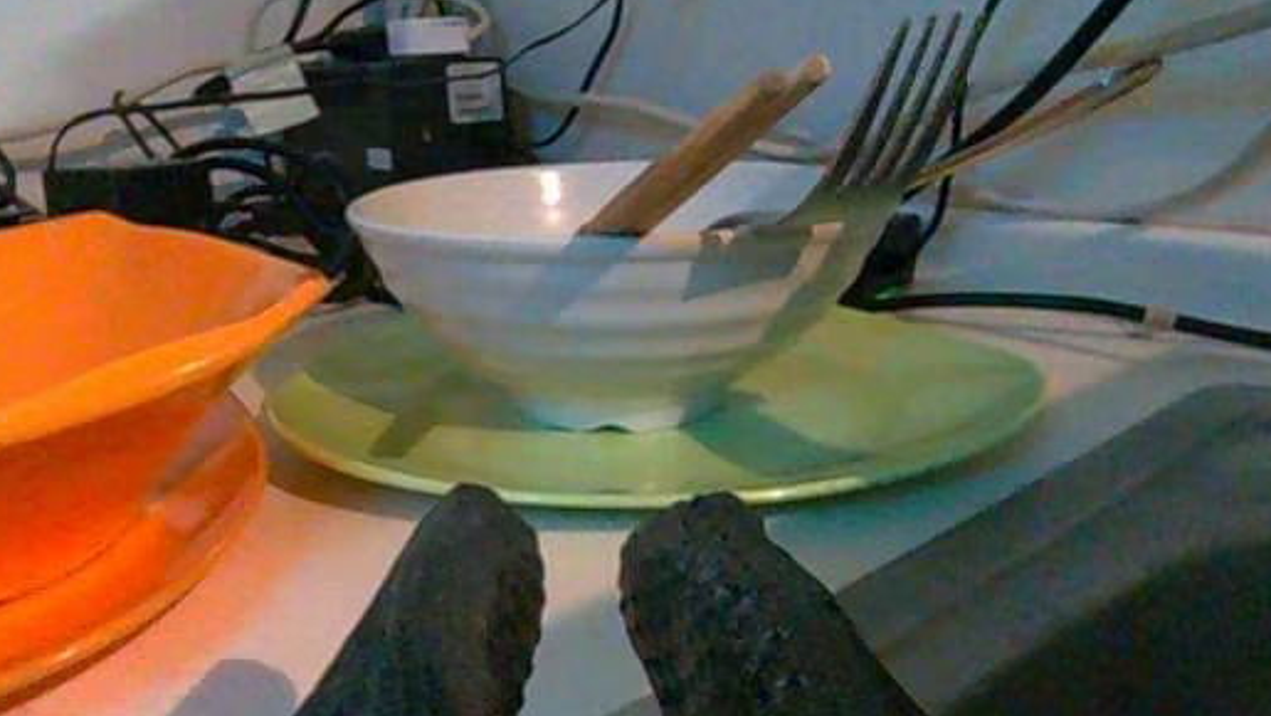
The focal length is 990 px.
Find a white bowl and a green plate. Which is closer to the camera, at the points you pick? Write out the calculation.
White bowl: at (605, 332), depth ≈ 24.9 cm
Green plate: at (874, 401), depth ≈ 29.5 cm
Compare the depths: 24.9 < 29.5
Closer to the camera: white bowl
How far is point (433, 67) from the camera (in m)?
0.568
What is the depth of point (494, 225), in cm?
34.7
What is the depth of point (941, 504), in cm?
25.2
